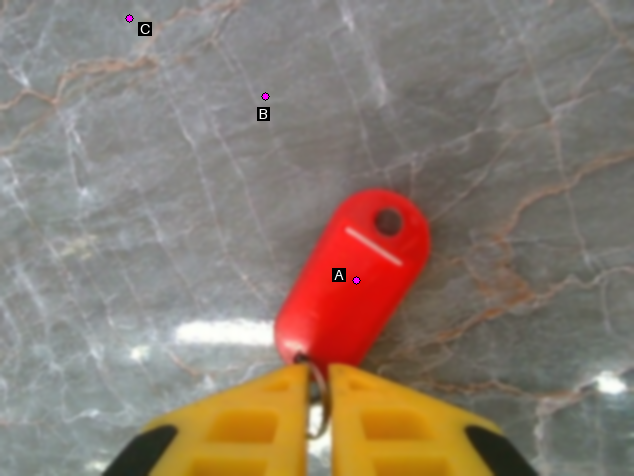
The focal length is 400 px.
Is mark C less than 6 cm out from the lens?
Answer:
No.
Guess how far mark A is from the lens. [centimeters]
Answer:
8.3
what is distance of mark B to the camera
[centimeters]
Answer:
8.7
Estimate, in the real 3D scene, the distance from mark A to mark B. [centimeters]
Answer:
4.4
